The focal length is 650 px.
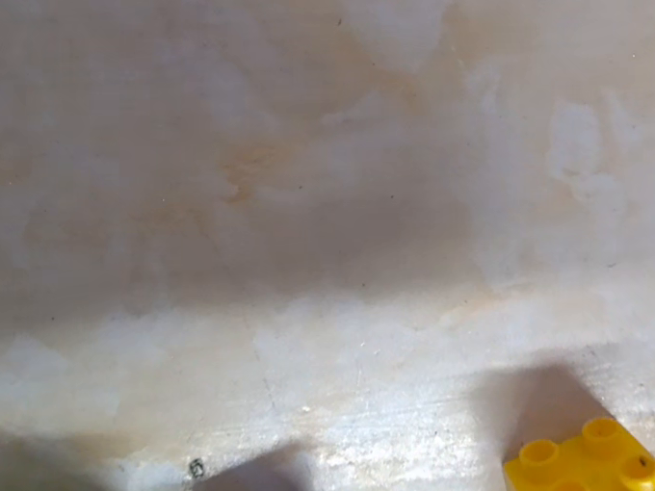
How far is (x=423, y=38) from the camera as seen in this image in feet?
0.450

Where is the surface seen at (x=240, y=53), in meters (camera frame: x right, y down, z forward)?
(-0.017, -0.038, 0.135)

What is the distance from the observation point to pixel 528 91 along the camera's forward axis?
0.463ft

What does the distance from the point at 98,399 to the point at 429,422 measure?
0.073m

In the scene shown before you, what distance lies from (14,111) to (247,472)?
0.286 ft

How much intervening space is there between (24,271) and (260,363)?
0.051 meters

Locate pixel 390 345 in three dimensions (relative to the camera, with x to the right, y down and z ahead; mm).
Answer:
(16, 21, 151)

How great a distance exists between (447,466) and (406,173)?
0.067 metres

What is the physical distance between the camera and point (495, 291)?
15.0 centimetres

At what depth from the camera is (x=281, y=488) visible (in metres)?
0.156

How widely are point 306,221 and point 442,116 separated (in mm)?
37

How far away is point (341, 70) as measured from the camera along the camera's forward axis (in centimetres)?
13.8

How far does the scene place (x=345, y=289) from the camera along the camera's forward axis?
14.7cm

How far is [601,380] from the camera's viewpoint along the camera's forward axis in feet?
0.515

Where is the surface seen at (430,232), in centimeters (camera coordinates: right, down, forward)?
(2.4, -0.3, 14.6)

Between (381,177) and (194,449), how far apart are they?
0.229 feet

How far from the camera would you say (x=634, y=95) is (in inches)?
5.63

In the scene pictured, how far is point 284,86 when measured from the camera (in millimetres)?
137
